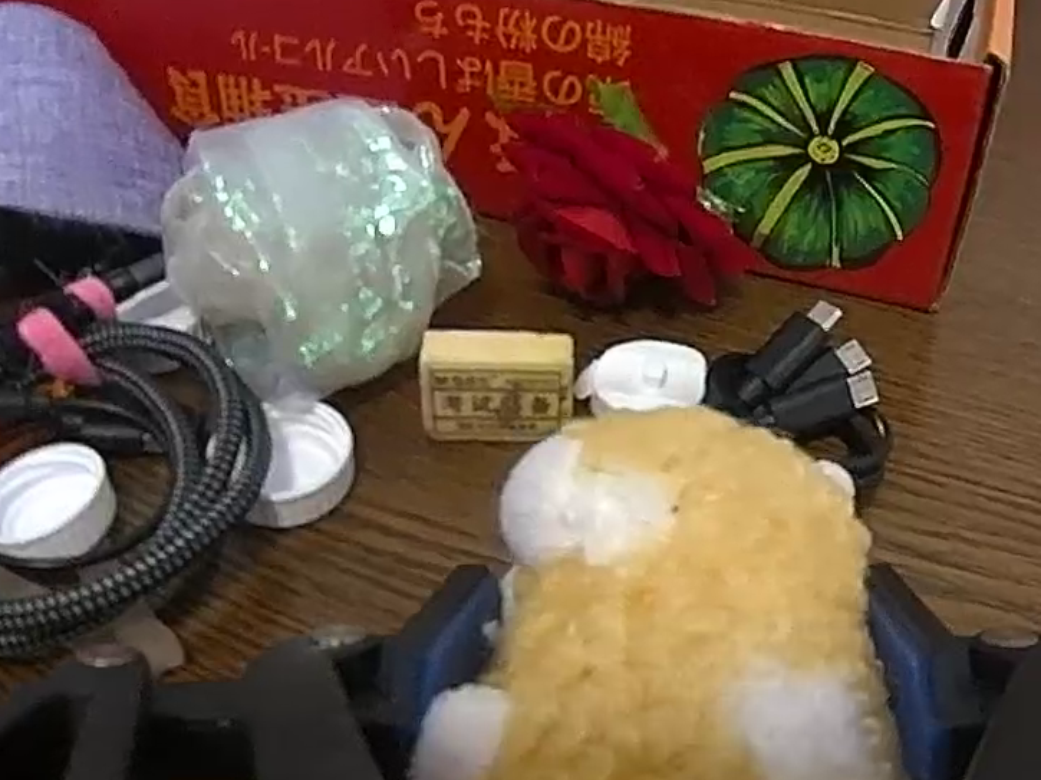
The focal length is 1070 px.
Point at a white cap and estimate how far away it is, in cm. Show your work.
Position in the image: (642, 375)
Opposite edges: (578, 381), (706, 369)
Size in pixels = sqrt((706 - 578)**2 + (381 - 369)**2) = 129 px
Actual size ~ 2.8 cm
Distance from the camera = focal length * actual size / size in pixels = 1070 * 2.8 / 129 = 23.2 cm
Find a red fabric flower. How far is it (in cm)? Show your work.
Position in the image: (622, 227)
Opposite edges: (511, 144), (712, 306)
Size in pixels = sqrt((712 - 511)**2 + (306 - 144)**2) = 258 px
Actual size ~ 6.2 cm
Distance from the camera = focal length * actual size / size in pixels = 1070 * 6.2 / 258 = 25.7 cm
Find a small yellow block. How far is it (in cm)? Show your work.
Position in the image: (494, 384)
Opposite edges: (419, 384), (574, 390)
Size in pixels = sqrt((574 - 419)**2 + (390 - 384)**2) = 155 px
Actual size ~ 3.2 cm
Distance from the camera = focal length * actual size / size in pixels = 1070 * 3.2 / 155 = 22.1 cm
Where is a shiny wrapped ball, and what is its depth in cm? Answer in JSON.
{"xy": [323, 243], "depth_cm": 20.3}
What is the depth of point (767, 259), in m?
0.277
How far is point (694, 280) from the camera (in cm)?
25.3
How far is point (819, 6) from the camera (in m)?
0.458
